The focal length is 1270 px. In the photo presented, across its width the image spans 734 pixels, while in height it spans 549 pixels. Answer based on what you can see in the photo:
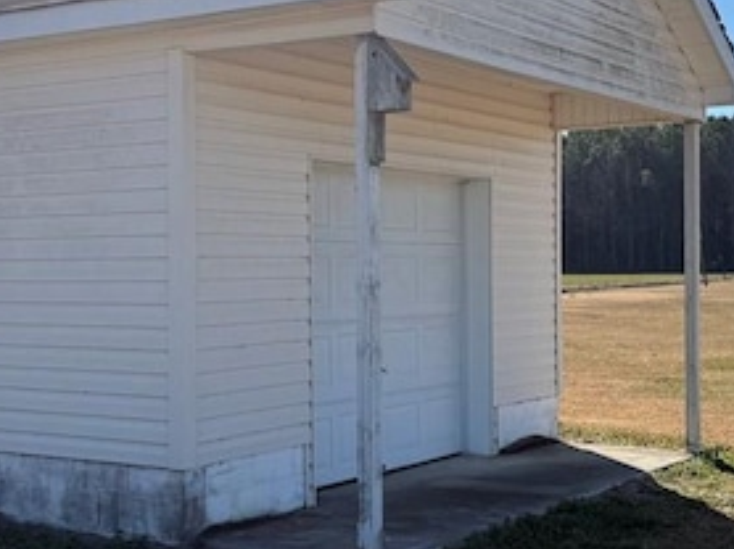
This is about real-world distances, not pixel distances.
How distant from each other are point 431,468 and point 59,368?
11.1 ft

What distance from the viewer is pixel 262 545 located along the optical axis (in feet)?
23.8

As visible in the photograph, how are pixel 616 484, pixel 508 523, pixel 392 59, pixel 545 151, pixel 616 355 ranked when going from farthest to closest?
pixel 616 355, pixel 545 151, pixel 616 484, pixel 508 523, pixel 392 59

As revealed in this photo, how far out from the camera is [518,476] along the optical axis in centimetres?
974

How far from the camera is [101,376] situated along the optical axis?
25.4ft

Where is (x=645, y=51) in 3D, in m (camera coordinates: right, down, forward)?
(2.19, -1.75, 10.01)

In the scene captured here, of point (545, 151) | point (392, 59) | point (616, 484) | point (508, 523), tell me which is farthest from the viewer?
point (545, 151)

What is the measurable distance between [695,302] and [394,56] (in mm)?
5340

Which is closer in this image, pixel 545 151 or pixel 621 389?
pixel 545 151

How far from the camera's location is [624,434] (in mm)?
12437

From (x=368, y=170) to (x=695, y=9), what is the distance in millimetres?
4535

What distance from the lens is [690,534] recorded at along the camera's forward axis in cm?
819

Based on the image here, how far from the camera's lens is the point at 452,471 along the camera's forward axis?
9.95 meters

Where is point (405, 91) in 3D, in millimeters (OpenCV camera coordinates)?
(199, -960, 6638)

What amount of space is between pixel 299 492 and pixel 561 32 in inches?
140

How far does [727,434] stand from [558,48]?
5.49 m

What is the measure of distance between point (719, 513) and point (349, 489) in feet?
8.42

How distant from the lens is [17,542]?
7573 mm

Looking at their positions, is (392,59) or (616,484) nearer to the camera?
(392,59)

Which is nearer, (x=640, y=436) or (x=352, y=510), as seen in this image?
(x=352, y=510)

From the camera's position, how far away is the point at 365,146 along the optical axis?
6.75 m

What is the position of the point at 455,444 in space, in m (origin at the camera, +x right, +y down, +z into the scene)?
(0.74, 1.43, 10.73)

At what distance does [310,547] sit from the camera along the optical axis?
23.6 feet
